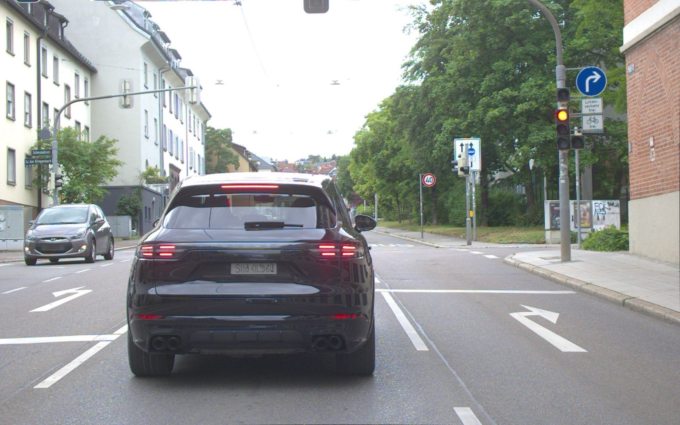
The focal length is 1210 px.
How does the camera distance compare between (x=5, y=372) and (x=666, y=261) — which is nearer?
(x=5, y=372)

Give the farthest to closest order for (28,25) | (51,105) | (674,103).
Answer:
(51,105), (28,25), (674,103)

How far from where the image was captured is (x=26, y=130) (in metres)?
55.0

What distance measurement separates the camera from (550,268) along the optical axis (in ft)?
76.1

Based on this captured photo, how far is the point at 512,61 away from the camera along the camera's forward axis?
46.9 metres

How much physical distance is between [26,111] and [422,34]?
754 inches

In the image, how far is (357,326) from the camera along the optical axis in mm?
9014

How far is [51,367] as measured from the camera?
10664 mm

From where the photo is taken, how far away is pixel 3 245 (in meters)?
43.2

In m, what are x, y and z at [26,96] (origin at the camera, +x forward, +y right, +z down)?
(54.97, -14.10, -5.03)

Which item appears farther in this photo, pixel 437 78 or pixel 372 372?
pixel 437 78

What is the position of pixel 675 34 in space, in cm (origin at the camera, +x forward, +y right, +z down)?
(2195, 612, -312)

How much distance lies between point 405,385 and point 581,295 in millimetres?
9510

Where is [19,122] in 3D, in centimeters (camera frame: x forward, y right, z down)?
(5365, -1407, -376)

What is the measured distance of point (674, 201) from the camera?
22118 mm

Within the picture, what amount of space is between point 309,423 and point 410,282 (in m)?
13.1

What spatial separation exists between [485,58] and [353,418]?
40.6 meters

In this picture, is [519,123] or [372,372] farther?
[519,123]

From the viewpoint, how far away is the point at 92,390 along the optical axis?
9.31 m

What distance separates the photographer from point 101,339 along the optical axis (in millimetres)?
12587

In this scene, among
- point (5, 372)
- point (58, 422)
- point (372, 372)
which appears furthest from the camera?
point (5, 372)

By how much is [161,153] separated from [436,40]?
24485 mm

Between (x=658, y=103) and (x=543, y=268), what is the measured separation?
3.81 meters
